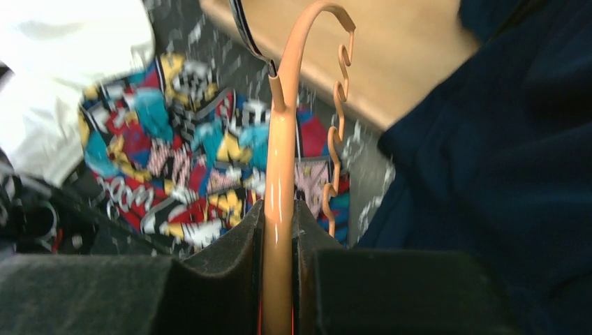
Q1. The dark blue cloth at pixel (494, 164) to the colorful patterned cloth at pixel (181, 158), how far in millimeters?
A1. 386 mm

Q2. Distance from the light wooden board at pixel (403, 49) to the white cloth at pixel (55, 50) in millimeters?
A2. 575 mm

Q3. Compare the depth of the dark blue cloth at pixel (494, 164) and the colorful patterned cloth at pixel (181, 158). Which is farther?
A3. the colorful patterned cloth

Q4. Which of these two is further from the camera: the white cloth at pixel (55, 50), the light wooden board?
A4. the white cloth

